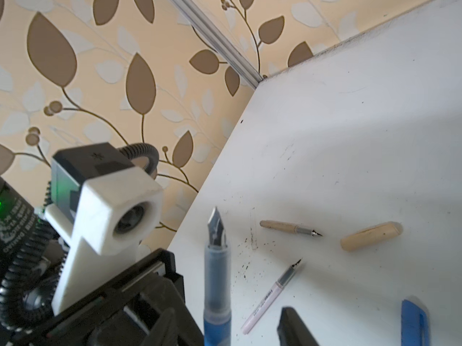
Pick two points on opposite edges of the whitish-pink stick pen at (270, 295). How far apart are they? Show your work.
Real span ≈ 11.9 cm
Opposite edges: (242, 332), (298, 260)
Span in the image = √((298 − 242)² + (332 − 260)²) = 91 px
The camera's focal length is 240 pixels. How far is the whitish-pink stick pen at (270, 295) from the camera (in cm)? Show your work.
Depth = focal length × real span / span in the image = 240 × 11.9 / 91 = 31.4 cm
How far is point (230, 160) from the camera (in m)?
0.650
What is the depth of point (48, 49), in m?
0.582
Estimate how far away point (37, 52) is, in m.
0.572
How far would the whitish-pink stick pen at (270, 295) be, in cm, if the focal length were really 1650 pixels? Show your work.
Depth = focal length × real span / span in the image = 1650 × 11.9 / 91 = 215.8 cm
